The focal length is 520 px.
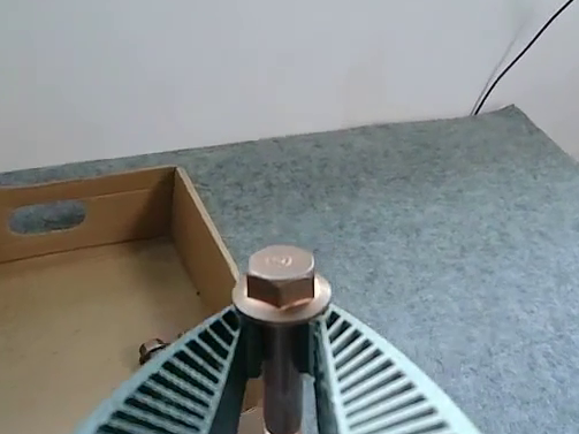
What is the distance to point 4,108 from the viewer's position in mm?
414

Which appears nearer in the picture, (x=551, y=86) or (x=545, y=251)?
(x=545, y=251)

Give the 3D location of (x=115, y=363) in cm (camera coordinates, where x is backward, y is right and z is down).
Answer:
(-32.8, -11.0, 9.2)

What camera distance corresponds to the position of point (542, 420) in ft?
1.206

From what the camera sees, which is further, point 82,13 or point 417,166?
point 417,166

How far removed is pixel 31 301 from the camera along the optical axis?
13.88 inches

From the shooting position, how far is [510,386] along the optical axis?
0.384 meters

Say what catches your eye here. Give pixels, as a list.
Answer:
- upright bolt [280, 290]

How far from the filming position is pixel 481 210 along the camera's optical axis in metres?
0.550

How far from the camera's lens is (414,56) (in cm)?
59.7

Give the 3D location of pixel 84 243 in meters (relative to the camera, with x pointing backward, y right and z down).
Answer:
(-0.396, -0.156, 0.020)

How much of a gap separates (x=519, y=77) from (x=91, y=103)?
55.6 centimetres

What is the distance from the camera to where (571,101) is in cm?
81.5

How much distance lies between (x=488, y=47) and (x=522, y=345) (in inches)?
15.53

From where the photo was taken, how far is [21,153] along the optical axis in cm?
44.3

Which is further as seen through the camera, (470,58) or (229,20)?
(470,58)

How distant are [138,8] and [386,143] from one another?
315 mm

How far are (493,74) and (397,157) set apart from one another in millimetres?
208
